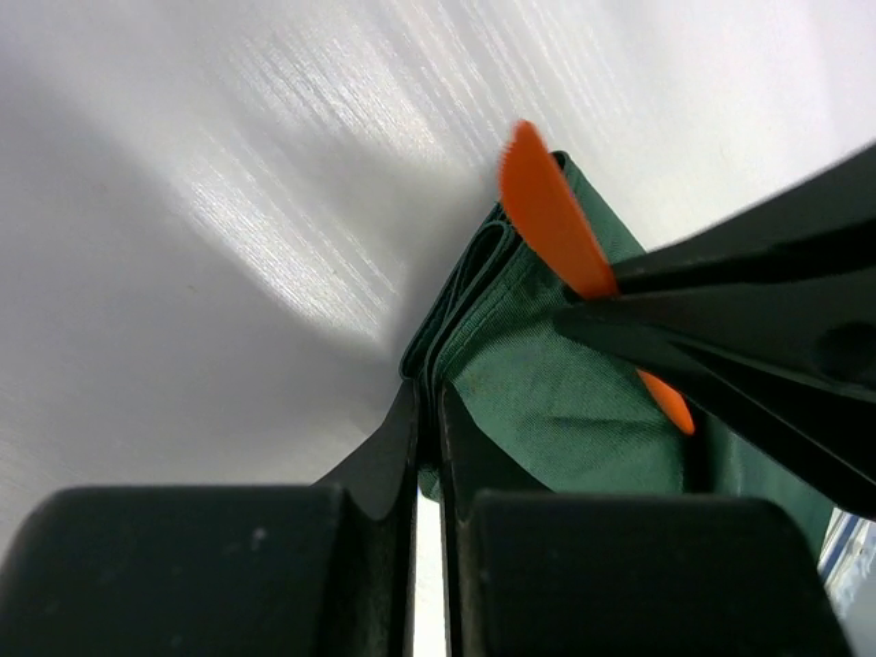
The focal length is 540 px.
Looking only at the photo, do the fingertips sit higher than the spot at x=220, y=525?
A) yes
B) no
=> A)
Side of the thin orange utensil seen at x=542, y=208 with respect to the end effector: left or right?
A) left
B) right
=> B)
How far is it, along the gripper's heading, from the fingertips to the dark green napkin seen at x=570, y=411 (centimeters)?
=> 1.3 centimeters
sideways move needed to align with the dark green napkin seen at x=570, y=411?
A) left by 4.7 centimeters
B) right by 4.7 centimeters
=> B)
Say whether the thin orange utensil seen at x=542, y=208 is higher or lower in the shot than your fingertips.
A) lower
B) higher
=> B)
